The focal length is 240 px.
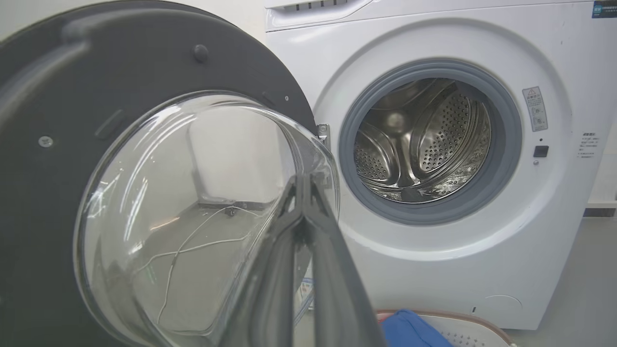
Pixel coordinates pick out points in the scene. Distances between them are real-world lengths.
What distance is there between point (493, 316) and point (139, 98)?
32.00 inches

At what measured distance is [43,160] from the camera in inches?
6.21

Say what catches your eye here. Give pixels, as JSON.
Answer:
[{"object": "door", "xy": [159, 203]}]

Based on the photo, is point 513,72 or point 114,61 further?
point 513,72

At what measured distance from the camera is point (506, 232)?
18.78 inches

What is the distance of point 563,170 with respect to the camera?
411mm

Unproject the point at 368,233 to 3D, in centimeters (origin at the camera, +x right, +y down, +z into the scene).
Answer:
(14.5, 16.0, 55.9)

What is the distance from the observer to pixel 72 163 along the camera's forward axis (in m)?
0.170

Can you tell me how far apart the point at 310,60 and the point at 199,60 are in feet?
0.826

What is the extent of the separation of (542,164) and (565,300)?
526 millimetres

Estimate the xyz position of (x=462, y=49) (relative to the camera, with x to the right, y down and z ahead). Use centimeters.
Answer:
(26.7, -20.0, 39.6)

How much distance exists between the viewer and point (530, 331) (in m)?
0.564

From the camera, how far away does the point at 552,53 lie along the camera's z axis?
35.7cm

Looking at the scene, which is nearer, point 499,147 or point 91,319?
point 91,319

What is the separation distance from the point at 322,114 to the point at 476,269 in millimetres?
481

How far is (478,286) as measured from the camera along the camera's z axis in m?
0.527

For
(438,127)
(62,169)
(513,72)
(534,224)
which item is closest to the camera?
(62,169)

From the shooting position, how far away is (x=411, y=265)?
1.779ft
